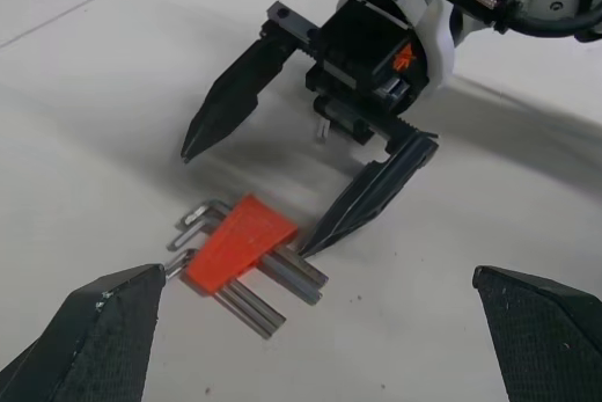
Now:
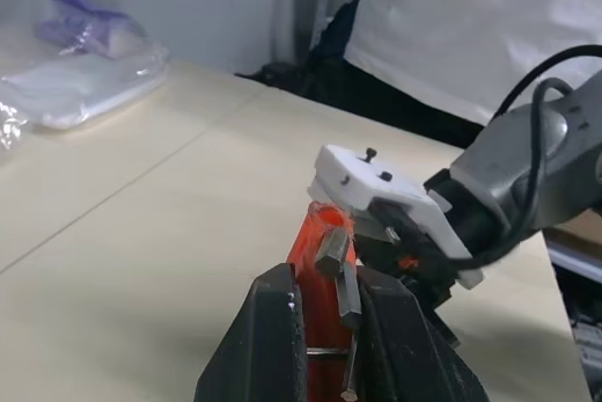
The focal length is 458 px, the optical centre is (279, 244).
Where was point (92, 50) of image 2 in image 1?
out of view
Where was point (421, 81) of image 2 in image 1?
out of view
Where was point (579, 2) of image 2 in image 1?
out of view
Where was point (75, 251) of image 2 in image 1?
[127, 17]
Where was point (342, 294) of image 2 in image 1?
on the gripper
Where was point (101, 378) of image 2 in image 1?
[151, 116]
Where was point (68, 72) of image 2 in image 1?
out of view
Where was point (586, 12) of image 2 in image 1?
out of view
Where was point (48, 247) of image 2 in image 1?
[100, 12]
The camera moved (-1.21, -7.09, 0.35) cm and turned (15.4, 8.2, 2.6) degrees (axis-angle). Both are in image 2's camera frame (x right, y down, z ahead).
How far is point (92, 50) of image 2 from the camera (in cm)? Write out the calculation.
In image 1: out of view, so can't triangulate
Estimated depth ≈ 62.6 cm
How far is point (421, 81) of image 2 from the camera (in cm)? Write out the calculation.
In image 1: out of view, so can't triangulate
Estimated depth ≈ 66.4 cm
